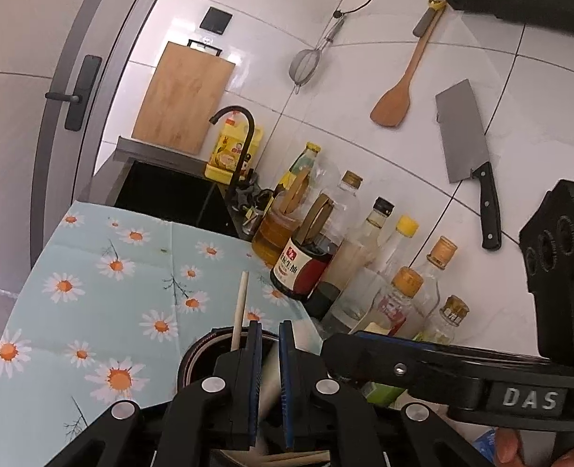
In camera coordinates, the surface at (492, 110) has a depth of 34.9 centimetres.
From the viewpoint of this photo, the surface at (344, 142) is 67.2 centimetres away.
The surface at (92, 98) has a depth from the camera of 76.6 centimetres.
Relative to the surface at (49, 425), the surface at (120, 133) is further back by 72.0 centimetres.
